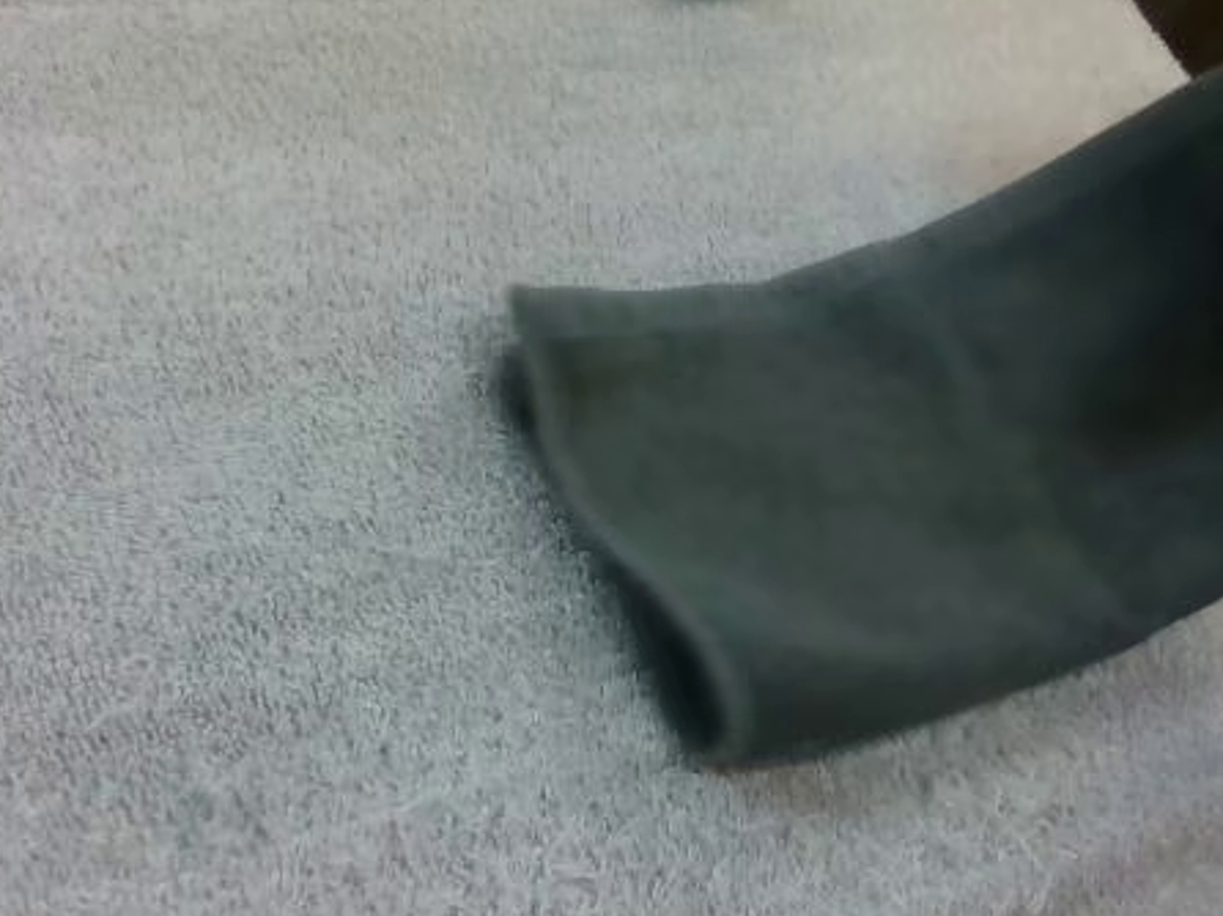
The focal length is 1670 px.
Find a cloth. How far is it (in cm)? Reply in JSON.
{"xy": [884, 486], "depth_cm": 41.8}
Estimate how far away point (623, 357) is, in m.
0.40
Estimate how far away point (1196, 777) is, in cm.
42.7
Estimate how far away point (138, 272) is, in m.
0.34
